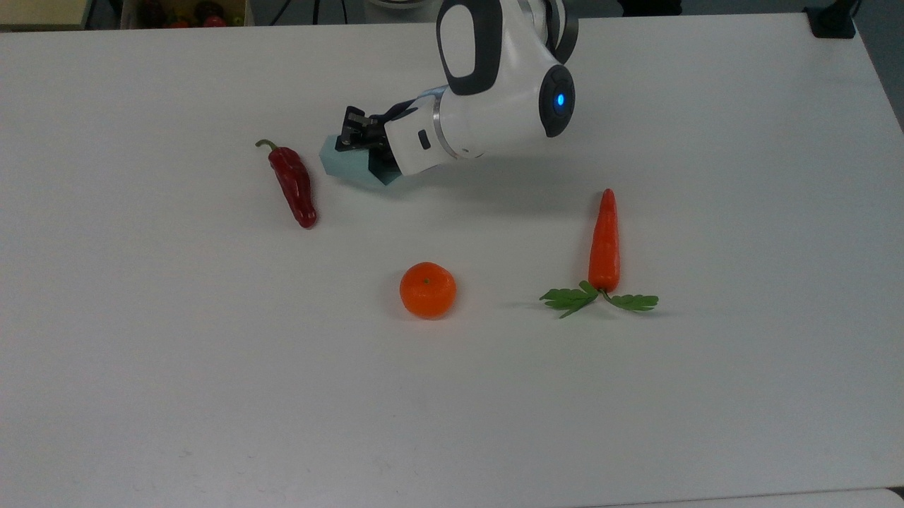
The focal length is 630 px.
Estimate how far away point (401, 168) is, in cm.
70.4
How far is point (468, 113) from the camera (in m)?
0.665
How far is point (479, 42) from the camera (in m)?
0.625
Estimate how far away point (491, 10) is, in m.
0.622
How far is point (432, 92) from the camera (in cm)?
71.6
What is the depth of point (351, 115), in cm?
78.0
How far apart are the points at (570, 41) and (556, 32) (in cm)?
3.2
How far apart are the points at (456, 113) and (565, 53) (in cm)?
15.2
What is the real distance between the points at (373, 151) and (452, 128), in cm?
18.5
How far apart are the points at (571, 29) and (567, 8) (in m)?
0.024
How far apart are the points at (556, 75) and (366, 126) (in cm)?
26.3
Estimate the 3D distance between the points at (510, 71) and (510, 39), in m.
0.032
